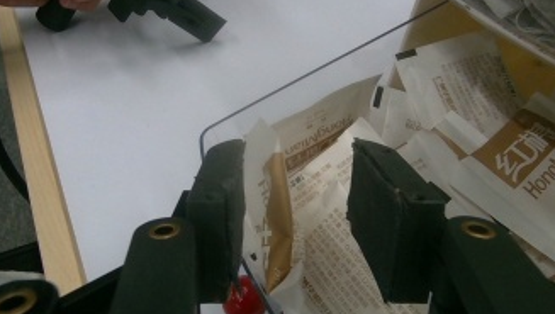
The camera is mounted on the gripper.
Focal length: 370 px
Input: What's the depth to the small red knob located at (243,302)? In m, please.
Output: I'd estimate 0.134 m.
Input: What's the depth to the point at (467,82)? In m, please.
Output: I'd estimate 0.167 m.
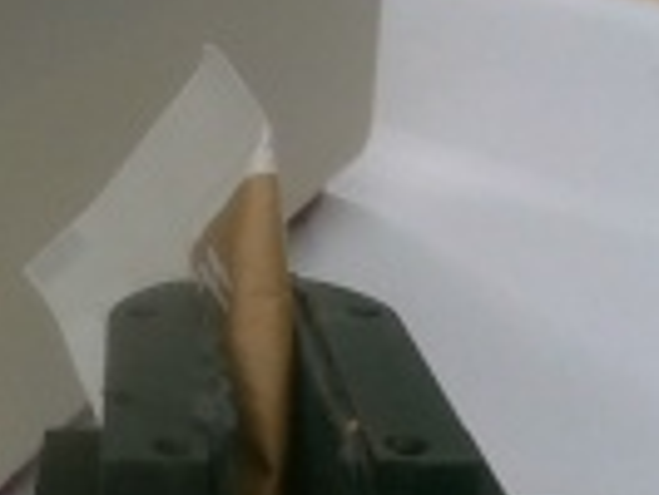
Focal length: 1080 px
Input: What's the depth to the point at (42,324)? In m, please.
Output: I'd estimate 0.206 m.
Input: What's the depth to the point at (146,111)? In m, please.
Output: I'd estimate 0.211 m.
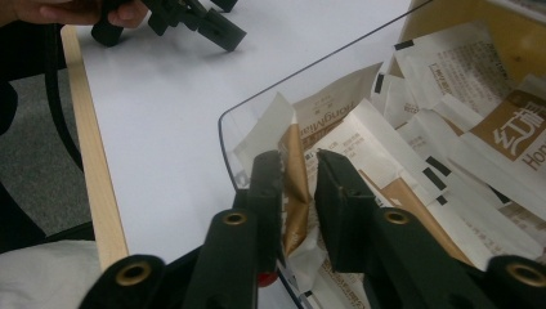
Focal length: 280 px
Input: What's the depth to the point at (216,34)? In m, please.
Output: I'd estimate 0.249 m.
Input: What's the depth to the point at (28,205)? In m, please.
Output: I'd estimate 0.886 m.
